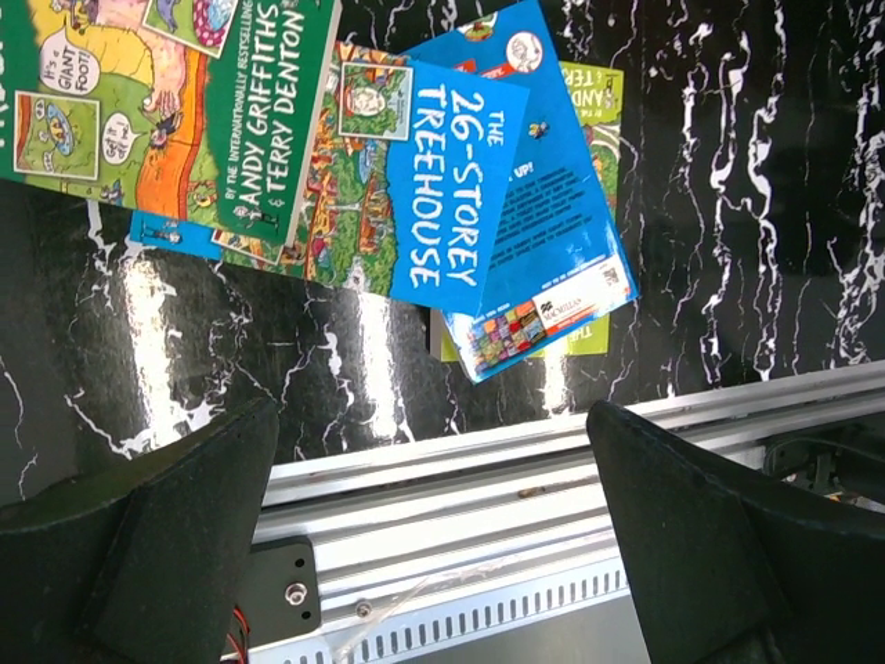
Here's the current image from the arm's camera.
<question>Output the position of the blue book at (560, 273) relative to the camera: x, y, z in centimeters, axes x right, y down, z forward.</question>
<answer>(7.5, -4.1, 34.8)</answer>
